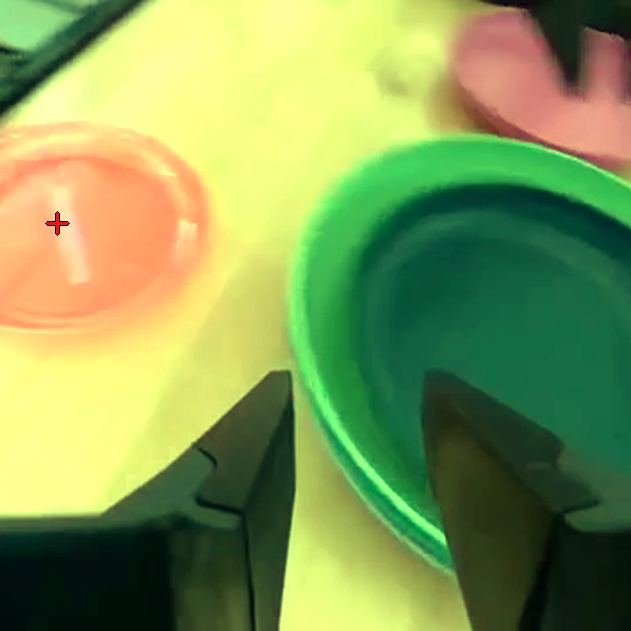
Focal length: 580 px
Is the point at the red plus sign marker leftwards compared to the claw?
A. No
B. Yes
B
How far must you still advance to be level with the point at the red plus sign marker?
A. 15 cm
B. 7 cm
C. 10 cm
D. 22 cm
D
